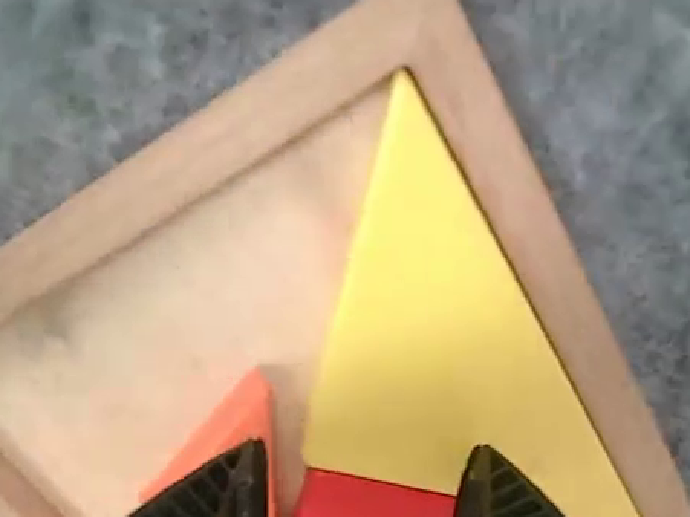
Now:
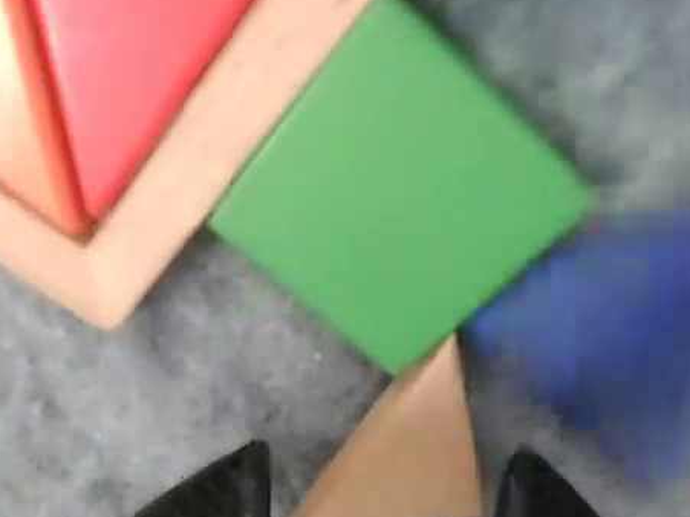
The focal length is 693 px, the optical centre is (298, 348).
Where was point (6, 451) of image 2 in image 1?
out of view
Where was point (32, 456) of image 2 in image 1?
out of view
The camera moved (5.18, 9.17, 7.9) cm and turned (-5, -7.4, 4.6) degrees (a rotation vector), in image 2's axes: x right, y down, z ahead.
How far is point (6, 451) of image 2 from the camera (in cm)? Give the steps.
Match in image 1: out of view, so can't triangulate
Depth by eye ≈ 12.6 cm
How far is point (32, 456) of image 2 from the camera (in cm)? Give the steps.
Match in image 1: out of view, so can't triangulate
Depth by eye ≈ 12.6 cm
